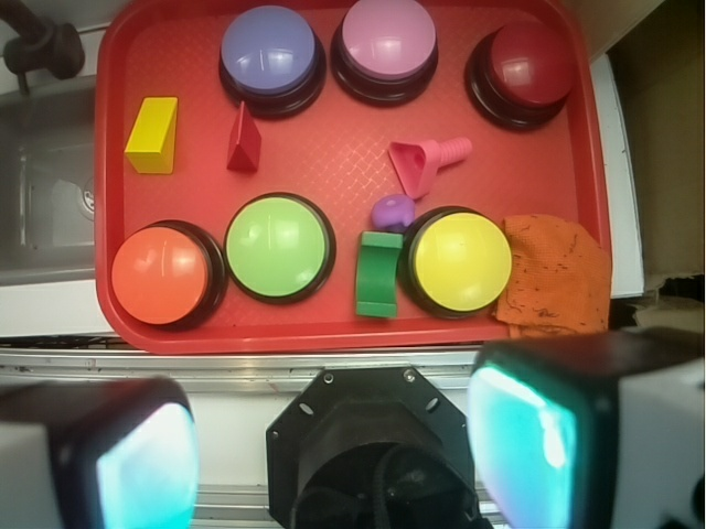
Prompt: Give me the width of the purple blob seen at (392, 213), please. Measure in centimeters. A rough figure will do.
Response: 3 centimeters

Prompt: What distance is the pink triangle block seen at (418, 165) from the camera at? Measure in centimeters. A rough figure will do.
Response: 27 centimeters

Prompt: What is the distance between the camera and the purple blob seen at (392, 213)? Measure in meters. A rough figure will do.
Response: 0.27 meters

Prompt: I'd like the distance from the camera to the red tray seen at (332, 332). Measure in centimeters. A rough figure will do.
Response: 28 centimeters

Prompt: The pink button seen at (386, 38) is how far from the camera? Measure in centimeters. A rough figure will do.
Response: 26 centimeters

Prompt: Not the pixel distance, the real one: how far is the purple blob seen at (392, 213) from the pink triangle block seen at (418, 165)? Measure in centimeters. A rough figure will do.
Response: 4 centimeters

